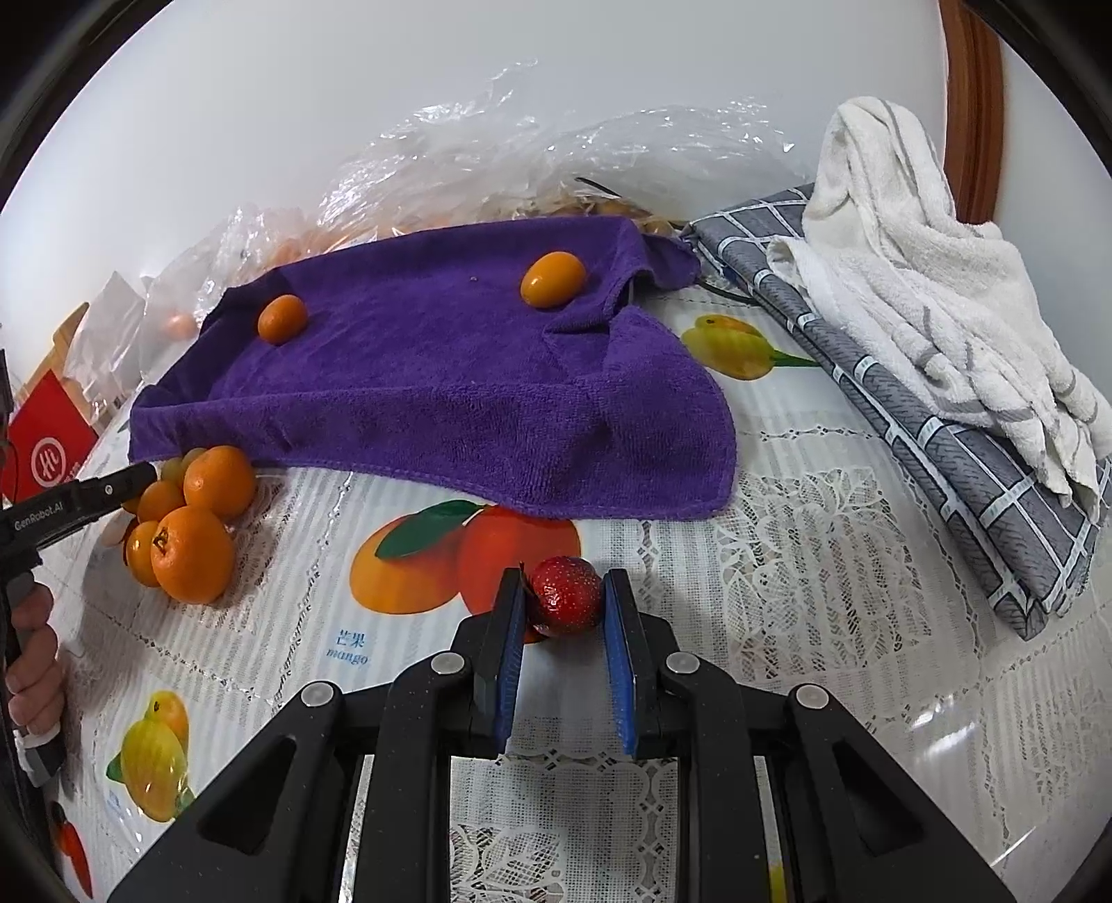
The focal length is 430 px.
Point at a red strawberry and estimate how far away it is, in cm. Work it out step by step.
Pixel: (565, 584)
Edge pixels: (565, 555), (566, 634)
Apparent size = sqrt((566 - 565)**2 + (634 - 555)**2) = 79 px
Physical size ~ 2.2 cm
Depth = focal length * physical size / apparent size = 430 * 2.2 / 79 = 12.0 cm
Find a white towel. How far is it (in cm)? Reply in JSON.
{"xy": [889, 255], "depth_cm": 14.9}
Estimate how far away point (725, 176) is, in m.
0.255
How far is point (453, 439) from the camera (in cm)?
14.9
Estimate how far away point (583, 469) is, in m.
0.141
